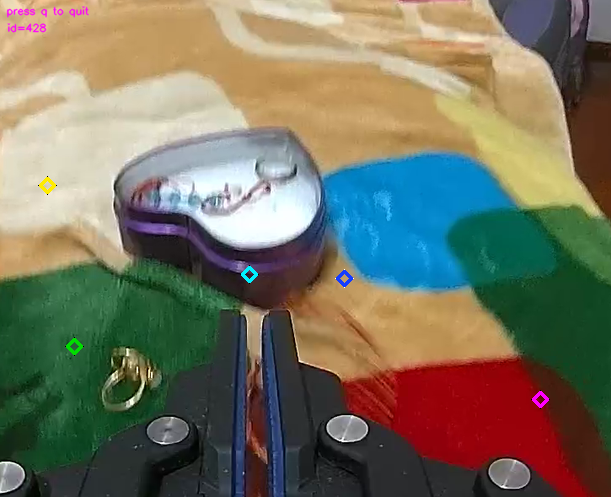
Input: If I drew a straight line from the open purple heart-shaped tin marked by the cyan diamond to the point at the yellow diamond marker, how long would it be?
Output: About 16.3 centimetres apart.
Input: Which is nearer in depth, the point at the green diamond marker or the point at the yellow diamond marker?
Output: the point at the green diamond marker
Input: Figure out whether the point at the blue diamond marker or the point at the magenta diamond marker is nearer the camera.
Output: The point at the magenta diamond marker is the nearer one.
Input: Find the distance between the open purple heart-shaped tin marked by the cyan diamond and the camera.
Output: The depth is 20.8 centimetres.
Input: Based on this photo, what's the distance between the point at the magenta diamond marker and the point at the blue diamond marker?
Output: About 10.1 centimetres.
